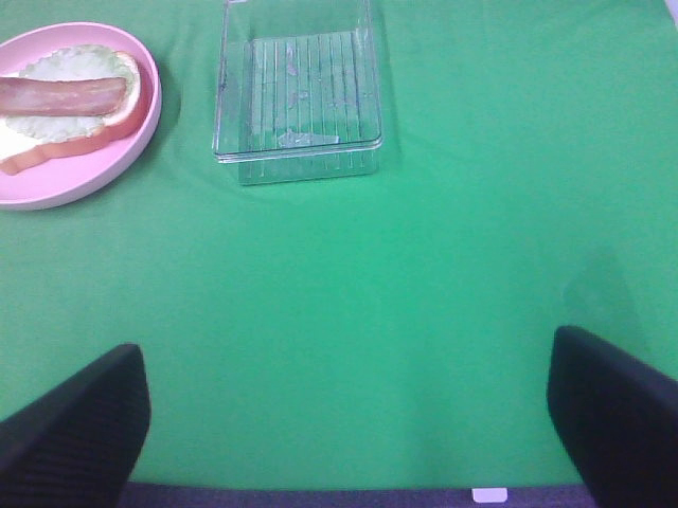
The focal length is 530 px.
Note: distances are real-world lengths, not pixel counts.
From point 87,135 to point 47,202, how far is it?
6.8 cm

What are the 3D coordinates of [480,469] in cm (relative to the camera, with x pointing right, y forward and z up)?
(8.6, 32.8, -14.4)

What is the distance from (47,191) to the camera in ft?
1.49

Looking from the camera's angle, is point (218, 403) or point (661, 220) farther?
point (661, 220)

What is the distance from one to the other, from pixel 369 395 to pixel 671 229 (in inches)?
9.89

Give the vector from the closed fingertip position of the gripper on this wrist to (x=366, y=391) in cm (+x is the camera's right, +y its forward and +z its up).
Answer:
(1.8, 23.6, -7.4)

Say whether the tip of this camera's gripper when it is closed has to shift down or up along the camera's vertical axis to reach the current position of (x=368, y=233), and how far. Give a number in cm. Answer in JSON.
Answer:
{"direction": "up", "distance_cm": 3.3}

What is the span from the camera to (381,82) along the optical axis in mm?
484

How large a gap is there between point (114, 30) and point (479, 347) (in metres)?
0.43

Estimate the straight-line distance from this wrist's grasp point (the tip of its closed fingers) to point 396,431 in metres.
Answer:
0.24

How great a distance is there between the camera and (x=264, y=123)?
473 millimetres

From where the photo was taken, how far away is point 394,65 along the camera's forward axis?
0.49m

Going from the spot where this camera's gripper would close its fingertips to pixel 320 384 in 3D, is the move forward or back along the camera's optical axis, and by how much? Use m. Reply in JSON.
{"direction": "forward", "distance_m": 0.240}

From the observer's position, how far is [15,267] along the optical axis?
1.398 feet

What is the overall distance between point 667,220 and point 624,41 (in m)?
0.18

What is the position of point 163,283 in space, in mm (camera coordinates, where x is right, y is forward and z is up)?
(-135, 408, -37)

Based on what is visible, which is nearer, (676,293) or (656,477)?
(656,477)

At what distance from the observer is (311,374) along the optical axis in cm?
36.5

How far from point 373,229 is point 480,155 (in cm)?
11.1

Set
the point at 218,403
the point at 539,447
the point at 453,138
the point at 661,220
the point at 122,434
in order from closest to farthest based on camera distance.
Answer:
1. the point at 122,434
2. the point at 539,447
3. the point at 218,403
4. the point at 661,220
5. the point at 453,138

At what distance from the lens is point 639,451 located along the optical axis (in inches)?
3.50

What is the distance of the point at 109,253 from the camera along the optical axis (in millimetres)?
424

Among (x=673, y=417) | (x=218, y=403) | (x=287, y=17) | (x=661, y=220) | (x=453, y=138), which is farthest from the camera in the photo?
(x=287, y=17)

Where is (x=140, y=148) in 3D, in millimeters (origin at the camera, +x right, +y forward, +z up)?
(-168, 451, 73)

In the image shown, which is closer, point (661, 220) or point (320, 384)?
point (320, 384)

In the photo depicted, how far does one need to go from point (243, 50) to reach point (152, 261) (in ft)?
0.75

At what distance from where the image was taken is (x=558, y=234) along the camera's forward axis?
0.40 m
